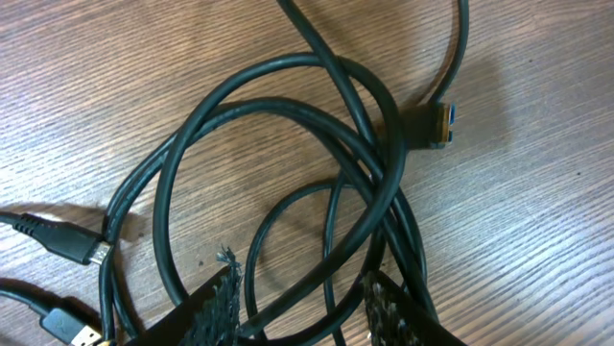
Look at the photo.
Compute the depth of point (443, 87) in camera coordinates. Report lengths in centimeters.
It's about 19.9 centimeters away.
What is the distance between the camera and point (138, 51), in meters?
Roughly 0.165 meters.
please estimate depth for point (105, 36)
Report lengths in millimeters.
Roughly 161 millimeters.
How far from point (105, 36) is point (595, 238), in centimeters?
Roughly 35.8 centimeters.
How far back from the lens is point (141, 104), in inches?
6.6 inches or so.
